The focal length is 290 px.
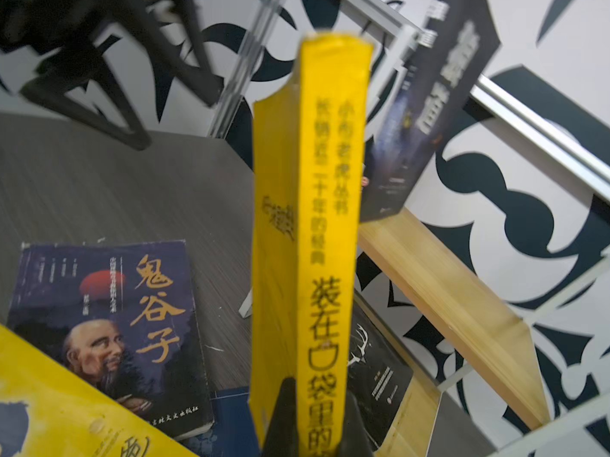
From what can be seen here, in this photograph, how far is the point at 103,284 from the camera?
320 millimetres

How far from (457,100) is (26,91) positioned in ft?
1.248

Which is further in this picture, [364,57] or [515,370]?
[515,370]

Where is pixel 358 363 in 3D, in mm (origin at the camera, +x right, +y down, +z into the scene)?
(71, 165, 365)

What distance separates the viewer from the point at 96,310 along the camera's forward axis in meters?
0.298

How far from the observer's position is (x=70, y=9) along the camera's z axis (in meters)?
0.171

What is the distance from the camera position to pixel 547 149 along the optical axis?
0.407 m

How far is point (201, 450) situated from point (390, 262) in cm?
23.3

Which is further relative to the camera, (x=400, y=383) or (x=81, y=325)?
(x=400, y=383)

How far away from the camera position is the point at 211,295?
1.318ft

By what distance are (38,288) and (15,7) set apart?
218mm

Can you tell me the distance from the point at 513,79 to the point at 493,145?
0.315 ft

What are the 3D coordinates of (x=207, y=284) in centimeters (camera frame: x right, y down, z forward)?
(-13.1, 7.3, 41.0)

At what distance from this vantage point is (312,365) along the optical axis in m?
0.060

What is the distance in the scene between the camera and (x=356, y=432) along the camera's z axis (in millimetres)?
69

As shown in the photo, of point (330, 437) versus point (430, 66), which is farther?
point (430, 66)

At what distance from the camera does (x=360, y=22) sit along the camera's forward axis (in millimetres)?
568

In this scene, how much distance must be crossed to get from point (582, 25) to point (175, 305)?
643 mm

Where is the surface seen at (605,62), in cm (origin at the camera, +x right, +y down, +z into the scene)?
(42.5, -21.8, 37.6)

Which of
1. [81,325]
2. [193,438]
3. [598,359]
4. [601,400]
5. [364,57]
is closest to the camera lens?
[364,57]

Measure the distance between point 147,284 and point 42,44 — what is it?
0.703ft

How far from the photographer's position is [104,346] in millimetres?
277

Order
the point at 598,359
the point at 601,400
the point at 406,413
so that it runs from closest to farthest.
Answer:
the point at 601,400
the point at 406,413
the point at 598,359
